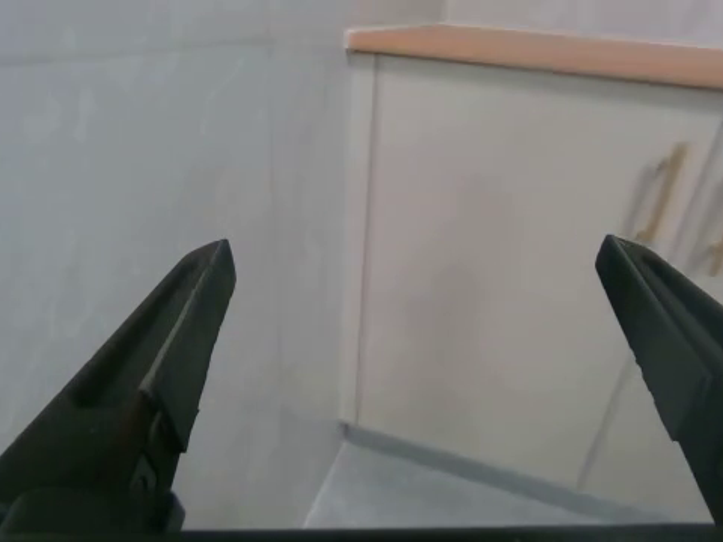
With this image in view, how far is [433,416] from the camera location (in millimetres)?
881

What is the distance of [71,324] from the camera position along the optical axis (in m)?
0.32

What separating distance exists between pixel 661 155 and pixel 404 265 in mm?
372

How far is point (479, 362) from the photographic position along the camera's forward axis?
78.9cm

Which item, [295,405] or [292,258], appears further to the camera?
[295,405]

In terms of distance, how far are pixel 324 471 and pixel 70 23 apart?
0.86 meters

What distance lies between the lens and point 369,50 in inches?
24.52

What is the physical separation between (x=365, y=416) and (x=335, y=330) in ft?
0.74

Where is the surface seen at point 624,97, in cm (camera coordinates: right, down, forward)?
(30.3, -20.0, 54.7)

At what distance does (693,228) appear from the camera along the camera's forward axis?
1.905ft

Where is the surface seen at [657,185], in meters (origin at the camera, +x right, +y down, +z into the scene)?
(0.361, -0.104, 0.577)

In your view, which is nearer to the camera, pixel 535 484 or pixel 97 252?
pixel 97 252

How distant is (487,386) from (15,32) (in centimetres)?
74.5

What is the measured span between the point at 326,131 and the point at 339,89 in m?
0.06

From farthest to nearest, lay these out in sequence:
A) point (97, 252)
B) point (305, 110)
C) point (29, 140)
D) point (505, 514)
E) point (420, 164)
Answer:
point (505, 514)
point (420, 164)
point (305, 110)
point (97, 252)
point (29, 140)

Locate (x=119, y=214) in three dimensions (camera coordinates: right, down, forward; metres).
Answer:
(-0.166, -0.039, 0.342)

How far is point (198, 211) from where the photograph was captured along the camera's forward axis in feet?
1.37

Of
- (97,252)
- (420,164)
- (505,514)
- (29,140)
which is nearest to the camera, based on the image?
(29,140)

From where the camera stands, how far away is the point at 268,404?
2.120ft

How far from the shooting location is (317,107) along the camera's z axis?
22.65 inches

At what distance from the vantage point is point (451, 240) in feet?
2.32

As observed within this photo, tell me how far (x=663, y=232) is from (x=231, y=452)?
0.59m

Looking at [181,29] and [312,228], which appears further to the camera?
[312,228]
